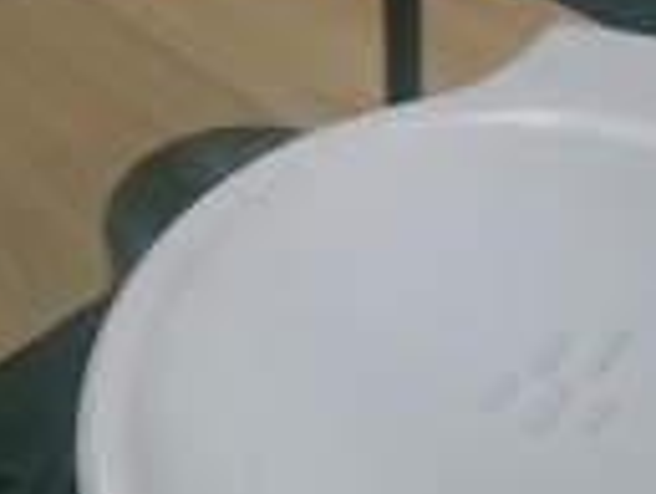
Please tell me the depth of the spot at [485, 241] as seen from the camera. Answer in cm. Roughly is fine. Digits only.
7
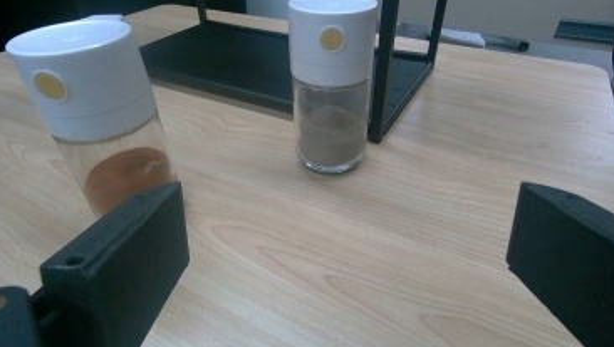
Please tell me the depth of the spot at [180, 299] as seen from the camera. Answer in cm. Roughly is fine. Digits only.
22
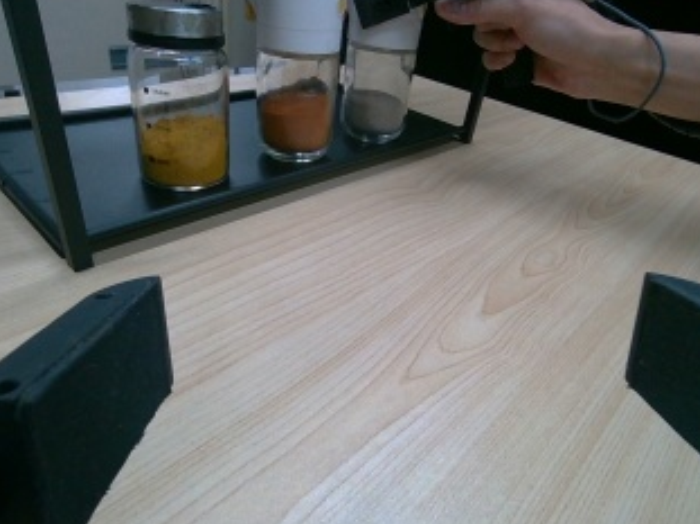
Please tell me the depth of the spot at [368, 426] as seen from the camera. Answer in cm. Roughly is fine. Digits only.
19
